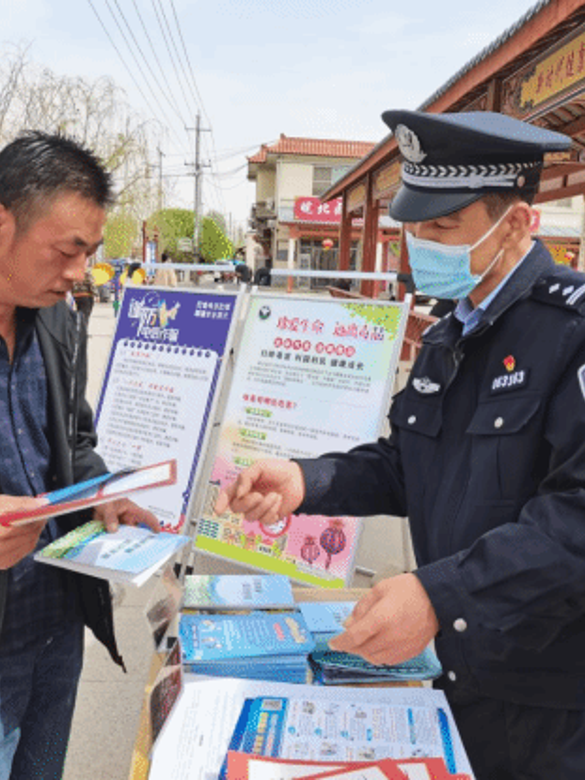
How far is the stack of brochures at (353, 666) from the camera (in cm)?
150.1
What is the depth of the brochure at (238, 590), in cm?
185.1
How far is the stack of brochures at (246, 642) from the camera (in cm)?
150.7
